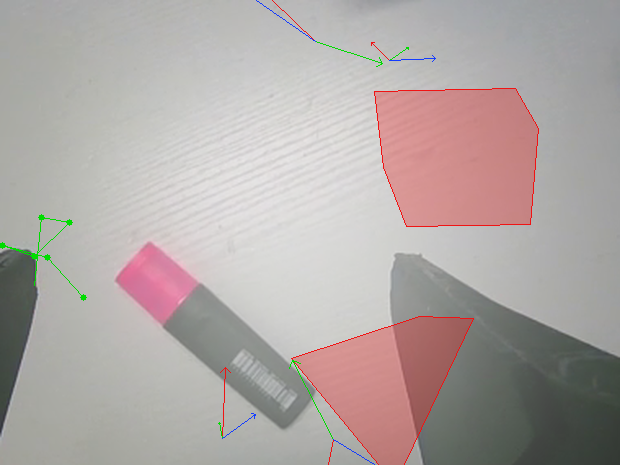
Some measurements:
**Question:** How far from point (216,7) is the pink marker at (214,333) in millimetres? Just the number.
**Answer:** 166

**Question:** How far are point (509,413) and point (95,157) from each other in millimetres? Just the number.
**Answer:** 269

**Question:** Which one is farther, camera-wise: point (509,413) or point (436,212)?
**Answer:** point (436,212)

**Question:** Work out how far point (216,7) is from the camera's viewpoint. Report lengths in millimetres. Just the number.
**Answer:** 323

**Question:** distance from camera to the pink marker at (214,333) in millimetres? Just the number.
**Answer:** 292

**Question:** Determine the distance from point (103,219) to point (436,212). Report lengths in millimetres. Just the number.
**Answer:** 162

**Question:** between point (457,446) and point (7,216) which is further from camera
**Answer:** point (7,216)

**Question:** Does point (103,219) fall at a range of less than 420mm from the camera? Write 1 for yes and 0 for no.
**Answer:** 1

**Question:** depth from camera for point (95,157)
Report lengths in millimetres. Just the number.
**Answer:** 315

